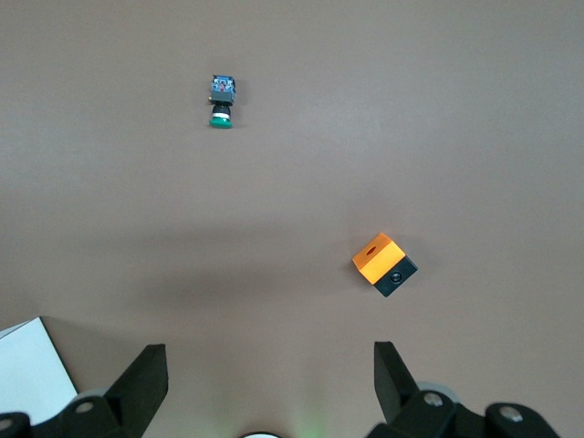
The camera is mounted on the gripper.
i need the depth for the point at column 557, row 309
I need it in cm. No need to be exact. 65 cm
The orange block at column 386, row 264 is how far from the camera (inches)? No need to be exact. 22 in
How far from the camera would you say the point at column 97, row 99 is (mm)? 593 mm
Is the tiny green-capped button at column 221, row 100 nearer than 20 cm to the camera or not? No
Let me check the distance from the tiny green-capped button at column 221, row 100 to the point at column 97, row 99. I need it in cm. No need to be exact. 22 cm
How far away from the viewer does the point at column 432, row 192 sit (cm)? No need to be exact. 62 cm
